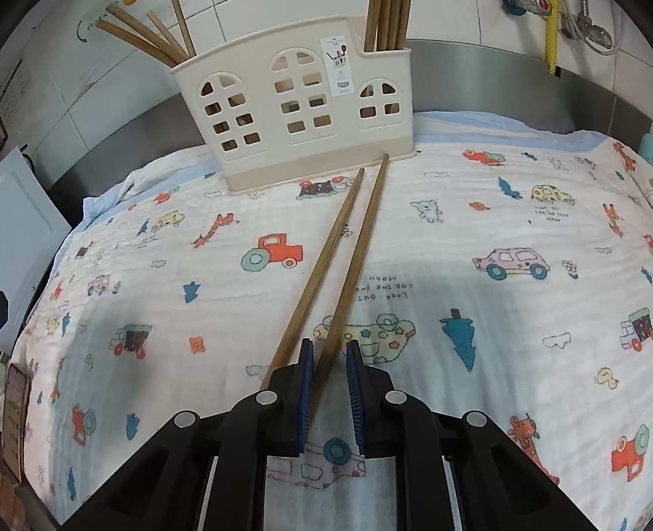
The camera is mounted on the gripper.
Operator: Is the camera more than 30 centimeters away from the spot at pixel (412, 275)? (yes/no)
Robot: No
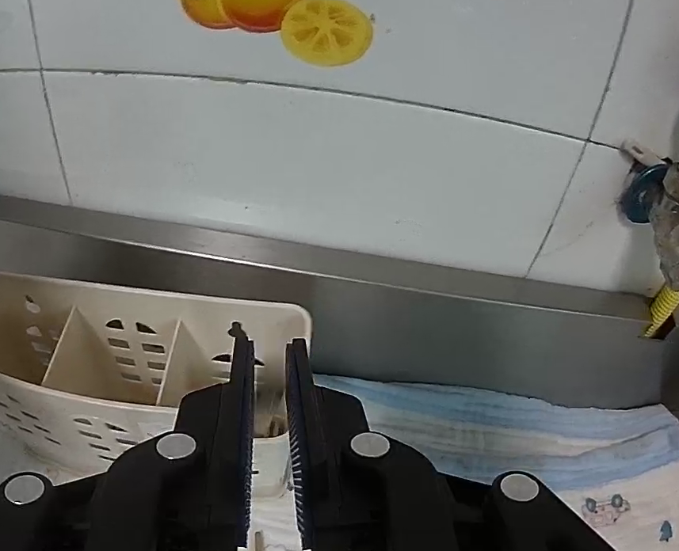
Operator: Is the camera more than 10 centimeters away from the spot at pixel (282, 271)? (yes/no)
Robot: Yes
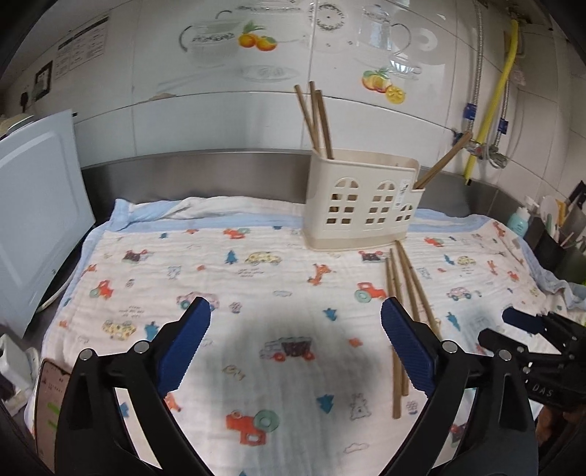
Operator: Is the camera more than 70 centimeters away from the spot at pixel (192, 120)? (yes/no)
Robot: No
